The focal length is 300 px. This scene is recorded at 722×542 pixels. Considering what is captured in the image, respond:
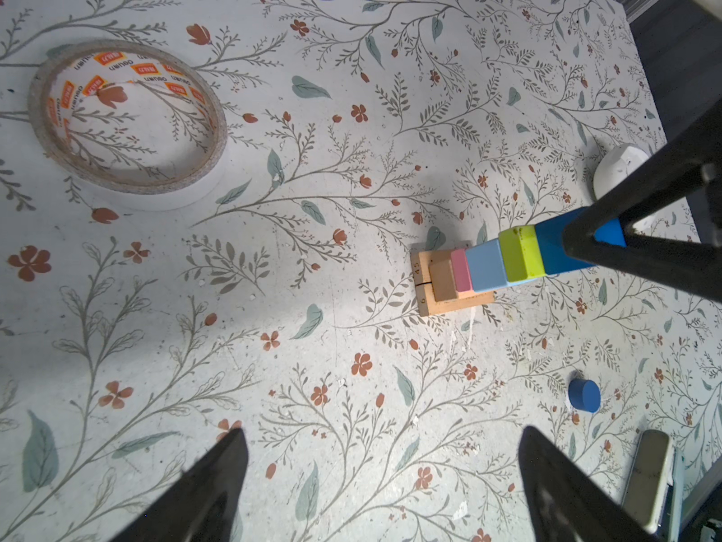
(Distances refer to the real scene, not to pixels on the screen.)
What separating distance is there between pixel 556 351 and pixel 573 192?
19.7 centimetres

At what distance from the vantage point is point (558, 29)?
1.405 feet

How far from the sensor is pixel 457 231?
0.948ft

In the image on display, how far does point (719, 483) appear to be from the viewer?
1.236 ft

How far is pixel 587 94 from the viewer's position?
42.7 cm

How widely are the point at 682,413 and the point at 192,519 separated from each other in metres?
0.573

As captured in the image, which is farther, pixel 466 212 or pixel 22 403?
pixel 466 212

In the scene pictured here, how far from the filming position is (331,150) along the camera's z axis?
0.837ft

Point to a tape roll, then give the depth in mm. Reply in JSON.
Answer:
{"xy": [136, 70], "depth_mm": 202}

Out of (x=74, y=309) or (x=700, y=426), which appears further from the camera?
(x=700, y=426)

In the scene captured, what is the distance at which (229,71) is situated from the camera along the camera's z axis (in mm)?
236

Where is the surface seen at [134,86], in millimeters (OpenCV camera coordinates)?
(-147, -113, 210)

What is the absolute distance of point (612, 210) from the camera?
0.130 meters

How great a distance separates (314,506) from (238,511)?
47 mm

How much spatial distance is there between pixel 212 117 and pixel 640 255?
244 millimetres

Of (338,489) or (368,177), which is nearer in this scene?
(338,489)

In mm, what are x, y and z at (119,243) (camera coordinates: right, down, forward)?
(-143, -15, 192)

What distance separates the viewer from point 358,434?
0.221 m
